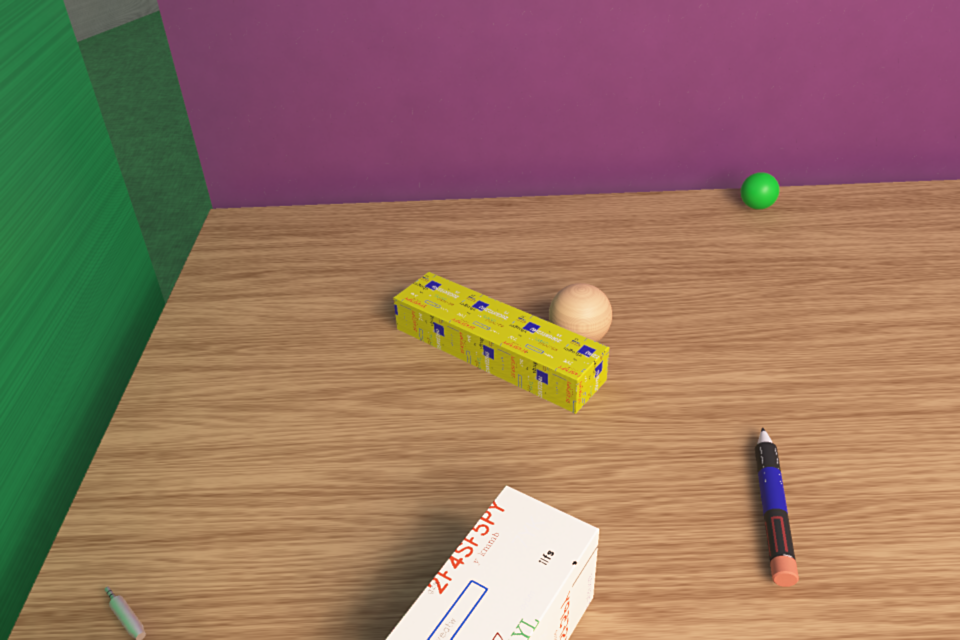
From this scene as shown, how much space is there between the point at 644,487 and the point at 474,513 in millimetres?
125

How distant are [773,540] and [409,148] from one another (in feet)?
1.938

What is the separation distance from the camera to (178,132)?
296.7cm

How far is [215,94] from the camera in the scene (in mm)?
890

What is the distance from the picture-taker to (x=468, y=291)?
2.383 feet

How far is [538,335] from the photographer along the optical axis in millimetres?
674

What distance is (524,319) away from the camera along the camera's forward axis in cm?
69.2

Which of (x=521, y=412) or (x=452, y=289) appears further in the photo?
(x=452, y=289)

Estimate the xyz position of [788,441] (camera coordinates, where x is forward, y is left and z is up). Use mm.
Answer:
(623, -235, -93)

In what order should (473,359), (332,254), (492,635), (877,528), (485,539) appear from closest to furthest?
(492,635), (485,539), (877,528), (473,359), (332,254)

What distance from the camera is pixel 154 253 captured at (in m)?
2.328

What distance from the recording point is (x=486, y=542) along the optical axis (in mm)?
473

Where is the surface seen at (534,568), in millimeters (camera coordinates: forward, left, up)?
(458, -31, -139)

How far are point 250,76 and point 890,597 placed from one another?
2.495 feet

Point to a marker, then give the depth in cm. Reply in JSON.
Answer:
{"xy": [775, 513], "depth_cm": 55.1}

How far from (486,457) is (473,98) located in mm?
446

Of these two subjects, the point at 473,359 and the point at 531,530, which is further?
the point at 473,359

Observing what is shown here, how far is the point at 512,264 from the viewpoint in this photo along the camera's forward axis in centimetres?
82.4
